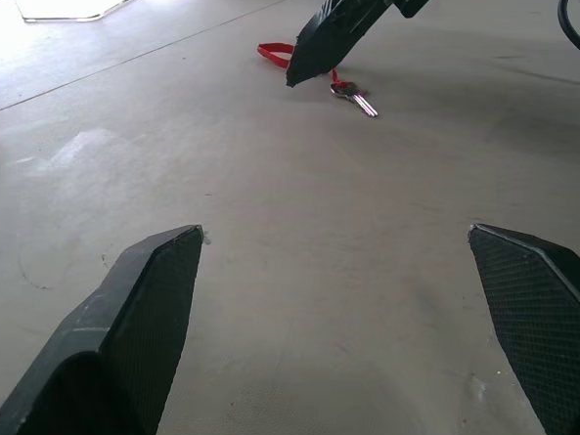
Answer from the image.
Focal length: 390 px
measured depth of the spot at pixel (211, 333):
11.4 cm
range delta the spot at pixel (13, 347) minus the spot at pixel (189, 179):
-6.5 cm
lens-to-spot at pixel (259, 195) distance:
16.5 cm
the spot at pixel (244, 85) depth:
25.3 cm
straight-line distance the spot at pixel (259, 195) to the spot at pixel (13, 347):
9.8 cm
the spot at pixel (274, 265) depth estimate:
13.5 cm
